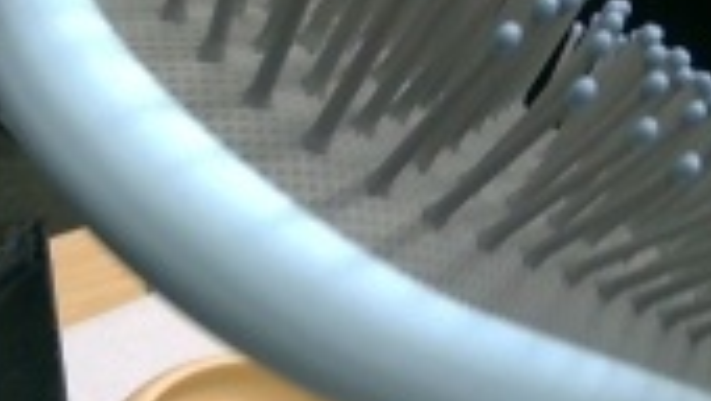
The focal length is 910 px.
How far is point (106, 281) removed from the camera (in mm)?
523

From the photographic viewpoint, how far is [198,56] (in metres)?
0.066

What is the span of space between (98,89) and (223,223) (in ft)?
0.042

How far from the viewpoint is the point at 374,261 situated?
5.9 cm

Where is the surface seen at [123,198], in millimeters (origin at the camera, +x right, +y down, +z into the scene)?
(-14, 0, 58)

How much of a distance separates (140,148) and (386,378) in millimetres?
21

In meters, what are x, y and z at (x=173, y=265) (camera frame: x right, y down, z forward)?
(-0.011, 0.004, 0.057)

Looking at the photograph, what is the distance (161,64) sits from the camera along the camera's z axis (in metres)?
0.064

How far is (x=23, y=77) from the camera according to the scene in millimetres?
62

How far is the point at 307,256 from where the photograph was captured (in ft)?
0.186

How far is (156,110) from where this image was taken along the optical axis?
6.0 cm

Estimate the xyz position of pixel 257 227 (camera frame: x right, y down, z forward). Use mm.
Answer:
(-6, 2, 56)

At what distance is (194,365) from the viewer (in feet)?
1.006

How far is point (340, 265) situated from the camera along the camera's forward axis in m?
0.057
